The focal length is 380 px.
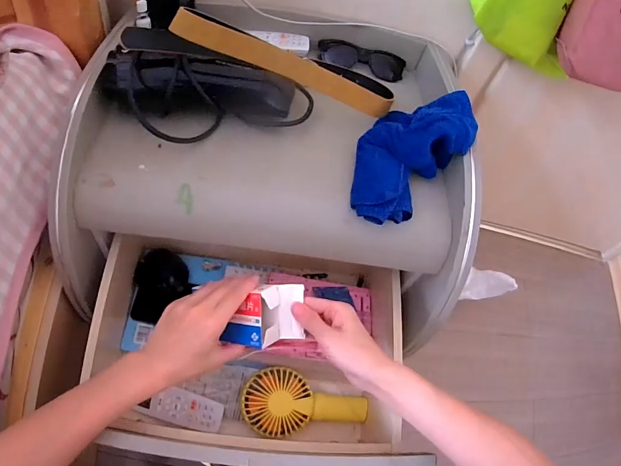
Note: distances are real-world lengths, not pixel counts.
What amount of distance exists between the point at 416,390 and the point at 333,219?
20.7cm

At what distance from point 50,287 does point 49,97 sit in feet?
0.874

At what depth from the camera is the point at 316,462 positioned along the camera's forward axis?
339 millimetres

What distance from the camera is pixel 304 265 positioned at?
62.3cm

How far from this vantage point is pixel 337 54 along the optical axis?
572mm

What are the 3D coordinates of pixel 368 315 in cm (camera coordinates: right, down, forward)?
(9.1, 12.6, 57.9)

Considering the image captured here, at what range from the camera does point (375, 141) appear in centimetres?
44.8

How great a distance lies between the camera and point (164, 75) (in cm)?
39.6

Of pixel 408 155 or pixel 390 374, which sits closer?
pixel 390 374

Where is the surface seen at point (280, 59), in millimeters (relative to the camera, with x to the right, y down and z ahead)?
(-29, -199, 400)

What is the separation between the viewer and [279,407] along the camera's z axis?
46.9cm

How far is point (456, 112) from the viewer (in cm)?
43.9

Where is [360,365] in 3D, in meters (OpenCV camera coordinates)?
(0.051, 0.129, 0.356)

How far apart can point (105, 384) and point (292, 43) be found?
532 mm

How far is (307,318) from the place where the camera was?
0.389 m

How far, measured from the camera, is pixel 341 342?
36.4 centimetres

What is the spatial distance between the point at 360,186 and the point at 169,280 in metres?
0.332

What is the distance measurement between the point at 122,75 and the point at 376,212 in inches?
12.53

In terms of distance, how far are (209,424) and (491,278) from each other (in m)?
0.674

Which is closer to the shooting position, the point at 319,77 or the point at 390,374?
the point at 390,374
